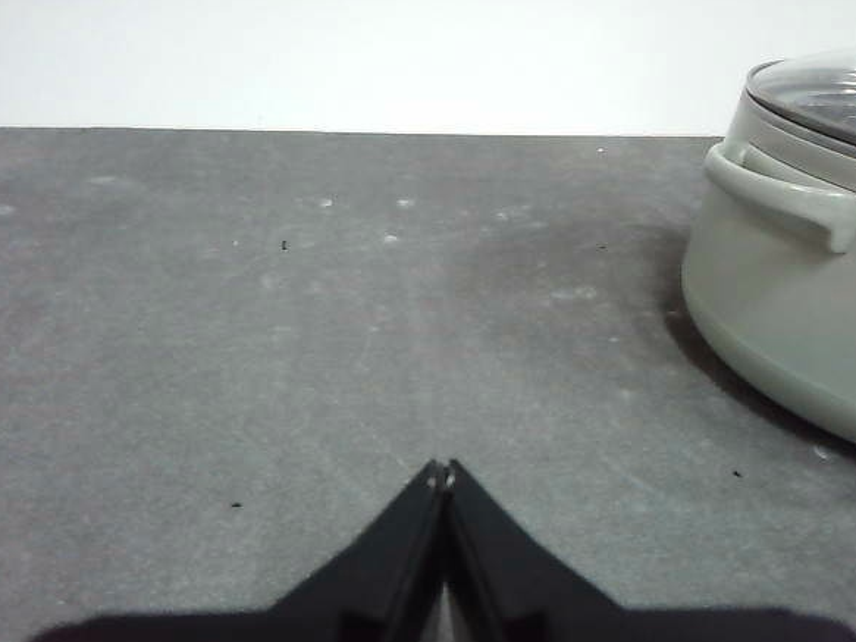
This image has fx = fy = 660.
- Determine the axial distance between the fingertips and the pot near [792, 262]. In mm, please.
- 169 mm
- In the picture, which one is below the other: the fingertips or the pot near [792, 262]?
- The fingertips
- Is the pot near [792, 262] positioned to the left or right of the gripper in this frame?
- Right
